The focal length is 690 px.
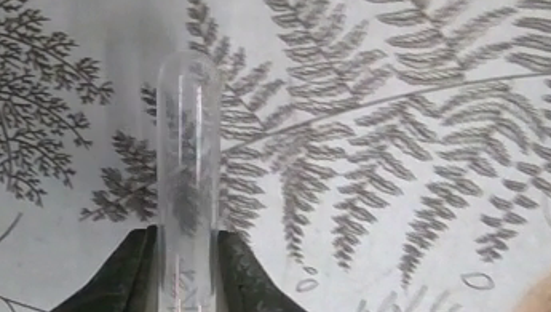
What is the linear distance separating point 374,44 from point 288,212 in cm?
4.3

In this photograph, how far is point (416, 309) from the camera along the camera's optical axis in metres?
0.183

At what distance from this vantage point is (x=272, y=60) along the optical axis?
14.5cm

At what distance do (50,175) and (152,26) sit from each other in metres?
0.039

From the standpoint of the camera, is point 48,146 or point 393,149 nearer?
point 48,146

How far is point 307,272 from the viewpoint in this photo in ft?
0.555

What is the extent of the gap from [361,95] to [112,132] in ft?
0.179

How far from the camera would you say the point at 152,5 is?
0.440 ft

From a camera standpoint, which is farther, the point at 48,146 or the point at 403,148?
the point at 403,148

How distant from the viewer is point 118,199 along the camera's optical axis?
0.149m

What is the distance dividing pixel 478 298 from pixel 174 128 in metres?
0.094

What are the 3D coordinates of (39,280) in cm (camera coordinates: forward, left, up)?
(15.2, 5.4, -2.9)

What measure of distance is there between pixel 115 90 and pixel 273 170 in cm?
4.0

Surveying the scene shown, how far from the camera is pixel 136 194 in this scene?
150 millimetres

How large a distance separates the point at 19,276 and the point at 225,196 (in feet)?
0.165

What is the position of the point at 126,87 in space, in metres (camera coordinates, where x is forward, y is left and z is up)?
(0.139, 0.031, 0.014)

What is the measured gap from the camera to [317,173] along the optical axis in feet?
0.521

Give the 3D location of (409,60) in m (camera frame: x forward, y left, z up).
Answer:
(0.153, -0.028, 0.021)

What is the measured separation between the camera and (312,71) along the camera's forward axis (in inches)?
5.84

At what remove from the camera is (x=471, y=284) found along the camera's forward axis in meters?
0.183
